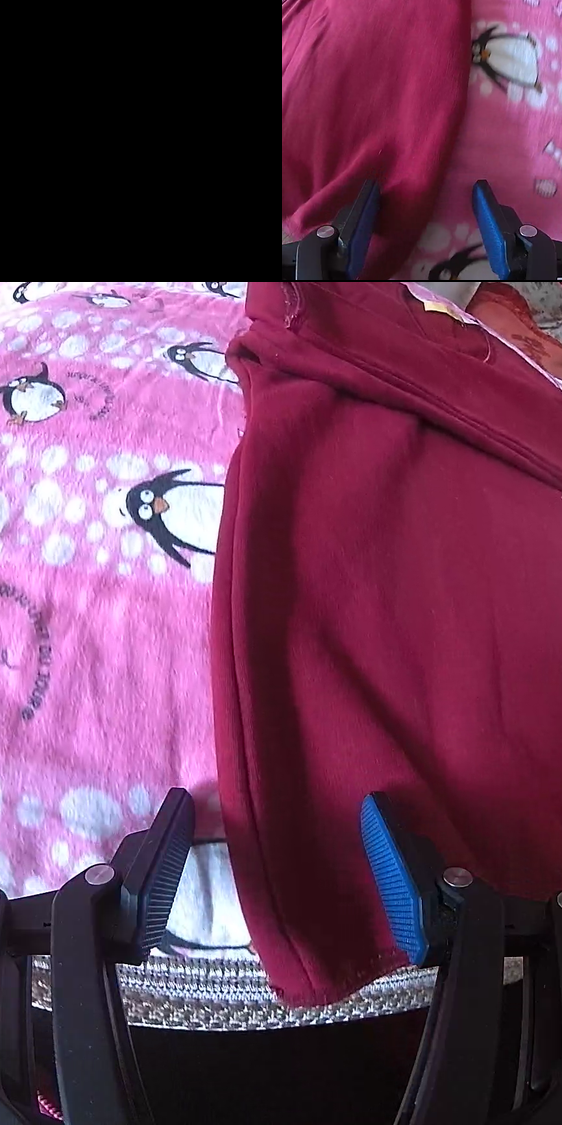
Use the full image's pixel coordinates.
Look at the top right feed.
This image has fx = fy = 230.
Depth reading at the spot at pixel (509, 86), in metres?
0.135
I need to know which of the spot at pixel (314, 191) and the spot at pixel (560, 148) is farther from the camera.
spot at pixel (314, 191)
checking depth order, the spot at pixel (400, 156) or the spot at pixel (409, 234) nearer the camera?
spot at pixel (409, 234)
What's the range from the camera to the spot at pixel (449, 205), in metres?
0.124
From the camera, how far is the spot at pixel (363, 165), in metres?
0.141
